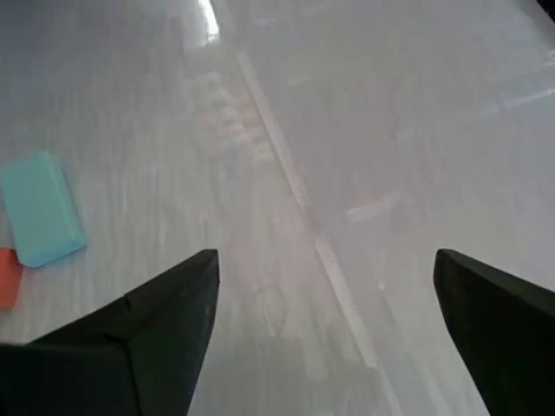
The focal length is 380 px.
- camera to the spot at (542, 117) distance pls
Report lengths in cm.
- 26.0 cm, roughly.
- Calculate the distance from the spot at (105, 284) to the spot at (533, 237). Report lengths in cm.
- Somewhere around 25.6 cm.
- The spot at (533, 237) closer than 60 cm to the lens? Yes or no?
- Yes.
